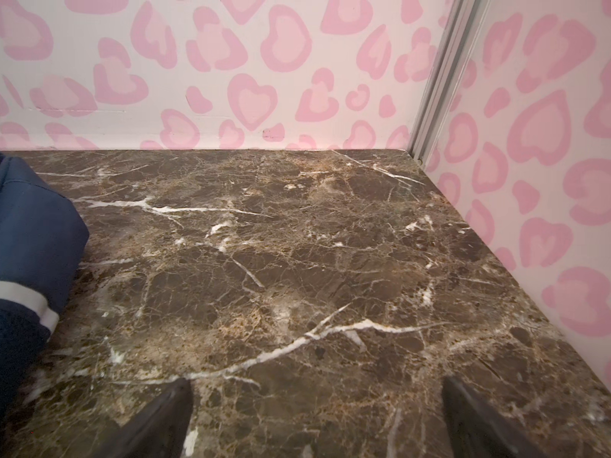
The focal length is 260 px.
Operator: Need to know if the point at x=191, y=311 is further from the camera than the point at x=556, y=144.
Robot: nope
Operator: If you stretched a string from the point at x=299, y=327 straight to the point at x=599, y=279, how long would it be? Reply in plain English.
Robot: Around 290 mm, point to point.
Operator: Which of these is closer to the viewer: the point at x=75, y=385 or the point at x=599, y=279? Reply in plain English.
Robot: That would be the point at x=75, y=385.
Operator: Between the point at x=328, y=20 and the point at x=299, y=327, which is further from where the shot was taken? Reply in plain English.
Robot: That's the point at x=328, y=20.
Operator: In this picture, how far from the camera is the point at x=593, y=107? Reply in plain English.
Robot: Maybe 235 mm.
